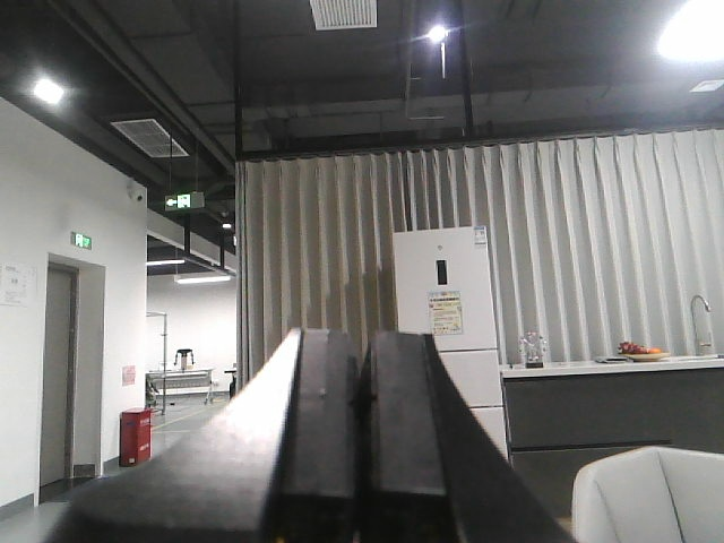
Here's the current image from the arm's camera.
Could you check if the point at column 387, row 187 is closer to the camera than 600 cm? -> Yes
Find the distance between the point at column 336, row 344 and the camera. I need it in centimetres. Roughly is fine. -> The depth is 11 cm.
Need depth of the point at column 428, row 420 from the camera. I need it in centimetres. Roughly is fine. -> Maybe 9 cm.
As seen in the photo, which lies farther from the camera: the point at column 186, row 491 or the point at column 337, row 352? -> Looks like the point at column 337, row 352.
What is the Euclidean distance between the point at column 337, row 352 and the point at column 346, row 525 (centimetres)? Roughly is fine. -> approx 4 cm
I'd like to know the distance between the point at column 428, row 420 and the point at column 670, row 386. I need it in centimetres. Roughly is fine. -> I'd say 397 cm.
